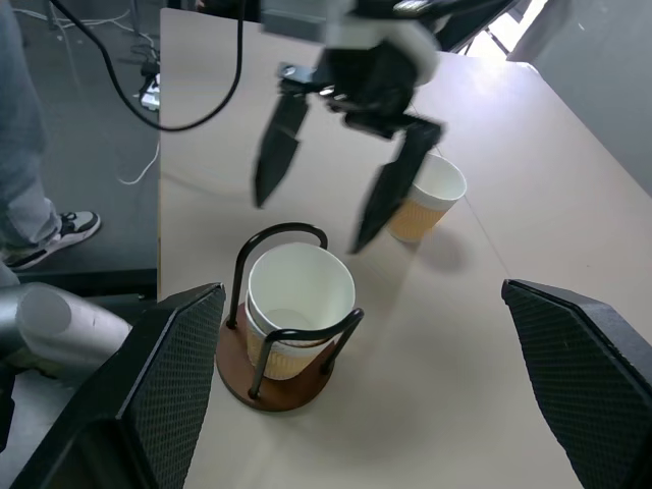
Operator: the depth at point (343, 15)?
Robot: 6.4 in.
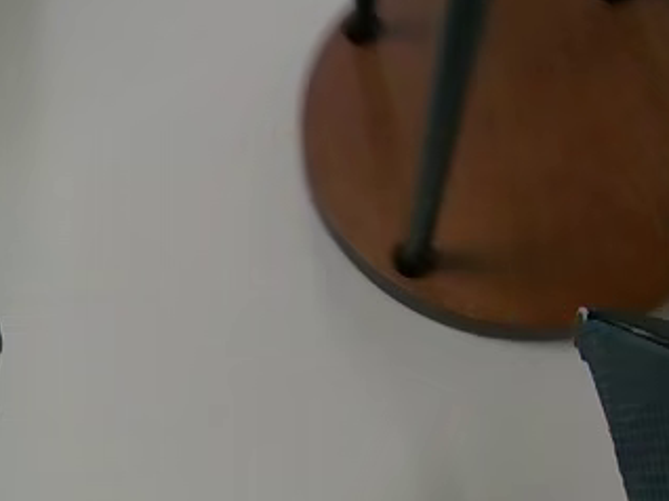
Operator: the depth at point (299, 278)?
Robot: 8.1 in.
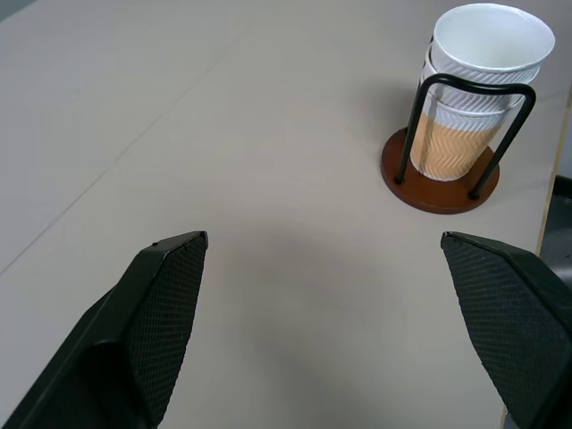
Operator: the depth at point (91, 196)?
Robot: 14.2 in.
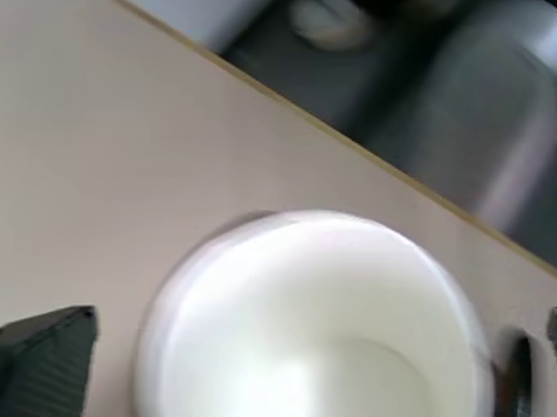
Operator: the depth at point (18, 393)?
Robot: 2.8 in.
